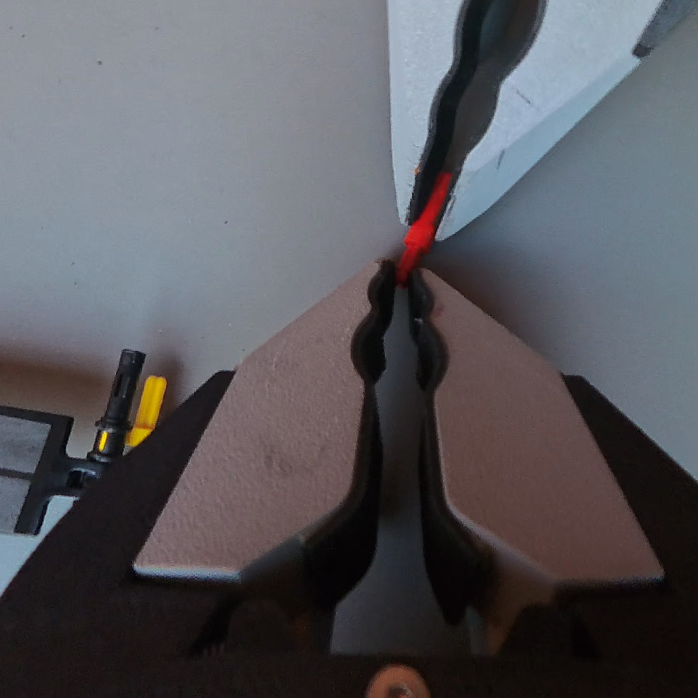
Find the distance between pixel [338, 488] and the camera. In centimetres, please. 7.6 cm.
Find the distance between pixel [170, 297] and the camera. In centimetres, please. 14.8 cm.
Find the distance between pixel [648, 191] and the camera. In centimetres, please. 16.3 cm.
